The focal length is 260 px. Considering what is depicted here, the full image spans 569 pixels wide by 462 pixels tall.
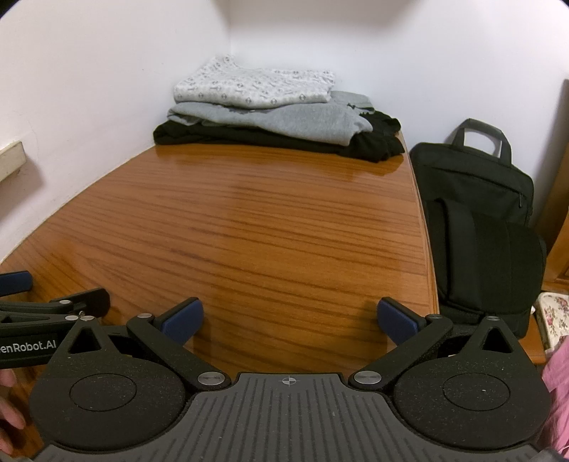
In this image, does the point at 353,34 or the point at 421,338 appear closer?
the point at 421,338

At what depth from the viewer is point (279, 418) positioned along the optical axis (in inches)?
1.71

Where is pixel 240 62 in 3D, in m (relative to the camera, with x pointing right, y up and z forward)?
(-0.128, 0.439, 0.552)

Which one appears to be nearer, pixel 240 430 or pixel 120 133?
pixel 240 430

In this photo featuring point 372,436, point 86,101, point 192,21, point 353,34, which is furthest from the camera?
point 353,34

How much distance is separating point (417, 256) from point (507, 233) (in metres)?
0.315

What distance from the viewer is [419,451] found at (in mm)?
32

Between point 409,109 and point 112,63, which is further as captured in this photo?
point 409,109

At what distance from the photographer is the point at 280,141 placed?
0.348 metres

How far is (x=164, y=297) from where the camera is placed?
0.515 feet

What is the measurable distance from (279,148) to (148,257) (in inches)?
9.36

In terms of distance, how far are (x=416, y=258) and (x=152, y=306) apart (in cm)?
18.7

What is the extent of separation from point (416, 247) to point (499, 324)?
0.132m

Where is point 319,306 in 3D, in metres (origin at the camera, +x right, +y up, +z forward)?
(0.017, -0.040, 0.154)

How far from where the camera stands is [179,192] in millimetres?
262

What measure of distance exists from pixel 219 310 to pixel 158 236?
9.7cm

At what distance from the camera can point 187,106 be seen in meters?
0.399

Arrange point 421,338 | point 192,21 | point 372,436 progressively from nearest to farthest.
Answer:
point 372,436, point 421,338, point 192,21

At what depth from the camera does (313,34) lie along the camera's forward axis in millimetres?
469

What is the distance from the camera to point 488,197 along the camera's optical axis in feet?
1.237

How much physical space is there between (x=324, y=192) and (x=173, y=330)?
0.200 m

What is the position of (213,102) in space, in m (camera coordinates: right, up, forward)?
(-0.132, 0.232, 0.401)

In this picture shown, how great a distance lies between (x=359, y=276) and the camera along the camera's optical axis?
0.172m
